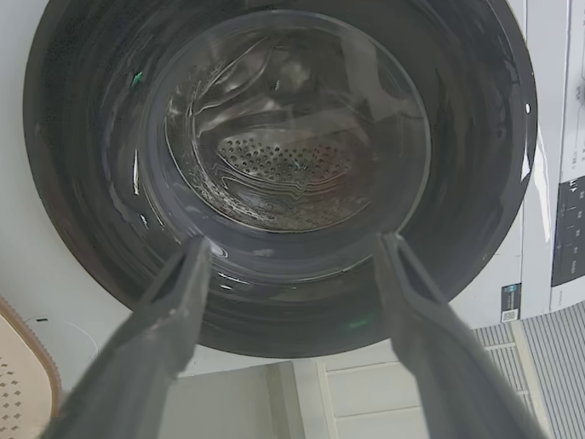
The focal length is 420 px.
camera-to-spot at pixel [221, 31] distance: 39.8 centimetres.
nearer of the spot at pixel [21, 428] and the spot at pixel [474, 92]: The spot at pixel [474, 92].
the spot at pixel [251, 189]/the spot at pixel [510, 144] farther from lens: The spot at pixel [251, 189].
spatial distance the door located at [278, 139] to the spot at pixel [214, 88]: 9.1 centimetres.
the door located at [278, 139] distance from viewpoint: 48.7 centimetres.
